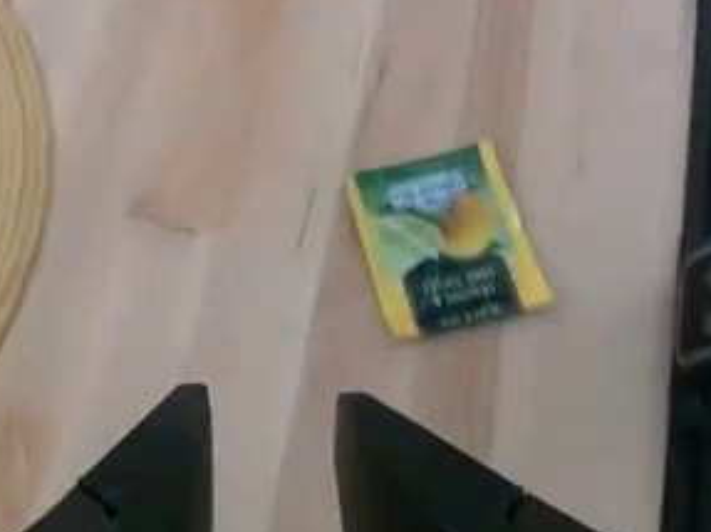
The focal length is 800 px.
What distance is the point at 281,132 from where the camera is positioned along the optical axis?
14.11 inches

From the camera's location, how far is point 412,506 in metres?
0.077

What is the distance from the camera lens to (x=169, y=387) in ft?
1.032

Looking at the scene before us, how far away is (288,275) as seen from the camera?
33.6 centimetres

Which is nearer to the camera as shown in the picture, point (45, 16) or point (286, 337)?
point (286, 337)

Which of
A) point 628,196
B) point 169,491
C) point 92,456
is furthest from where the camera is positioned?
point 628,196

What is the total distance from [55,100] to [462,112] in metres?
0.184

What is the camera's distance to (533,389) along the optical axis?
1.080 feet

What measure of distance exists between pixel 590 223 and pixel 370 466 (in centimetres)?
28.5

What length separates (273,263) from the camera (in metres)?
0.337

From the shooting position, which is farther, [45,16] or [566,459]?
[45,16]

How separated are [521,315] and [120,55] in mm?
213

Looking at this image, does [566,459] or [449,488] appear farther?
[566,459]

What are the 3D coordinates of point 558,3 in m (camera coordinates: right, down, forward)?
(0.091, -0.121, 0.394)

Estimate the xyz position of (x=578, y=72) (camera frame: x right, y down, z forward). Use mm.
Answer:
(96, -86, 382)

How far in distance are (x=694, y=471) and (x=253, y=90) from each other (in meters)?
0.236

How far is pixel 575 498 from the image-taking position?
1.037ft

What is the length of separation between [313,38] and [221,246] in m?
0.111

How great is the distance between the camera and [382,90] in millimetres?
370

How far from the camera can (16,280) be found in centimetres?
32.2

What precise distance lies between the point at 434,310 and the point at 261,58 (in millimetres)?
141

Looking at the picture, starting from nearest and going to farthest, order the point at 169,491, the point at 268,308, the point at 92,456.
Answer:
the point at 169,491
the point at 92,456
the point at 268,308

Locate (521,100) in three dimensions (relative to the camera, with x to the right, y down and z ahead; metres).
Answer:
(0.071, -0.073, 0.374)
